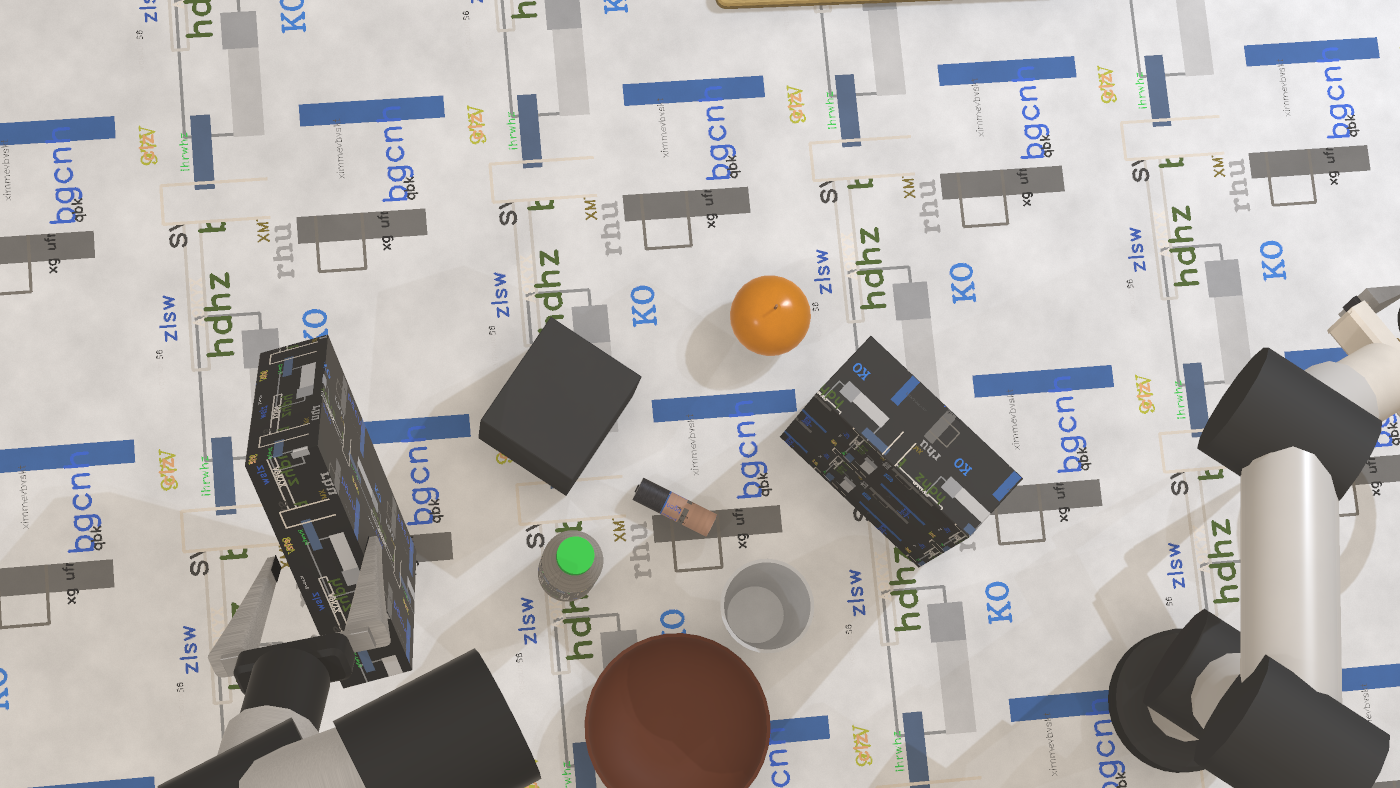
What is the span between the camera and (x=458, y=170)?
90.76 inches

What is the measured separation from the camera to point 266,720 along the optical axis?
183.8 cm

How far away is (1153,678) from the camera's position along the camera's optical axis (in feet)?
7.118

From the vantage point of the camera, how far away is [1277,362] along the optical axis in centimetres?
195.7

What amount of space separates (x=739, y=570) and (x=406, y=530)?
10.90 inches

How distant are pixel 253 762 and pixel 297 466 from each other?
27.8 centimetres

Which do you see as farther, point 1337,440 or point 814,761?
point 814,761

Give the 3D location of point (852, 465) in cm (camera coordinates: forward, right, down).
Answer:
(217.6, 12.4, 5.8)

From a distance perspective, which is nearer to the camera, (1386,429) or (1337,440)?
(1337,440)

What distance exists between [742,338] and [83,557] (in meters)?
0.577

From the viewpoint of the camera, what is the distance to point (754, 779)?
7.216ft

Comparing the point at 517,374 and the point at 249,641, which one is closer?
the point at 249,641

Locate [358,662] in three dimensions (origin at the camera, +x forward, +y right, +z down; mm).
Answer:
(2081, -265, 208)

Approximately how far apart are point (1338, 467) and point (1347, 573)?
411 mm

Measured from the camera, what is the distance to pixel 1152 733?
7.371 ft

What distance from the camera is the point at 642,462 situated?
2.278 meters

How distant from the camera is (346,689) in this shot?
222.0 centimetres

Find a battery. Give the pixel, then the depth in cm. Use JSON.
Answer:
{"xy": [674, 507], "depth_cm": 225.3}
